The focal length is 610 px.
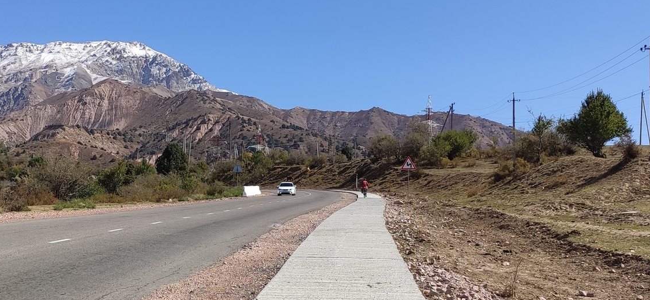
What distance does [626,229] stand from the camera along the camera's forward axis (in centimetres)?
1733

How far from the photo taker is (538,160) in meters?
56.3

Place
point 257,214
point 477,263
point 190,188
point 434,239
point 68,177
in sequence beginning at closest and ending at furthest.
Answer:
point 477,263 → point 434,239 → point 257,214 → point 68,177 → point 190,188

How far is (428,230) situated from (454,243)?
3070 millimetres

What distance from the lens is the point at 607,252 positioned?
13089mm

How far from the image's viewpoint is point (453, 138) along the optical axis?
78531 millimetres

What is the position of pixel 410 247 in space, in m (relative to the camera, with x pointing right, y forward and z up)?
(1.80, 13.41, -2.11)

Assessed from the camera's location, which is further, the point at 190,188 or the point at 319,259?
the point at 190,188

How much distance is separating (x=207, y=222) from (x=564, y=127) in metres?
46.8

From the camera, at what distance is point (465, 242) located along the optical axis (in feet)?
53.6

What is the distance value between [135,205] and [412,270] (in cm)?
3147

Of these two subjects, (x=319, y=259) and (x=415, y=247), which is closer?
(x=319, y=259)

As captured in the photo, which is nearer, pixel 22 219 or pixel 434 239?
pixel 434 239

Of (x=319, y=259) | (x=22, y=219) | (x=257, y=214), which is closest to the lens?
(x=319, y=259)

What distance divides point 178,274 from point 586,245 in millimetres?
9448

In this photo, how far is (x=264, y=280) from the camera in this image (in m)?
8.50

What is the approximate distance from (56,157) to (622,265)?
140 feet

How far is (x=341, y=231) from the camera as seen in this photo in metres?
15.6

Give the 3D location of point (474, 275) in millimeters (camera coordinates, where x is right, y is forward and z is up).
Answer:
(2434, 10335, -2080)

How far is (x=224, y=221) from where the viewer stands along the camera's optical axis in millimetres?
21161

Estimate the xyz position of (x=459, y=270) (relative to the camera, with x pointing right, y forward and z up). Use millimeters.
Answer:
(2229, 10548, -2050)

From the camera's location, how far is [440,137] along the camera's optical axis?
79638 millimetres

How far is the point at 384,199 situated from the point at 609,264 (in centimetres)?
2952
